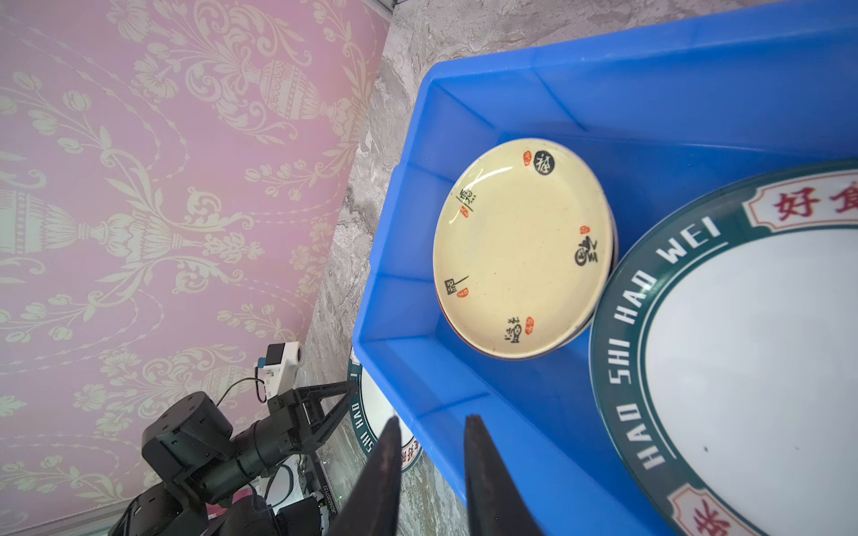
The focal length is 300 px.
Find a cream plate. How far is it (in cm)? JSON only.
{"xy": [523, 253], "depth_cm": 23.6}
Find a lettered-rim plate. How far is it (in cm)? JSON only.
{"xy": [734, 216], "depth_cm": 15.2}
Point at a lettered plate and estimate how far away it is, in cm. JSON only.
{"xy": [725, 349], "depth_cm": 15.5}
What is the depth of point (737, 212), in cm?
15.1
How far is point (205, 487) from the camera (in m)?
0.35
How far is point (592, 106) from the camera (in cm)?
18.6
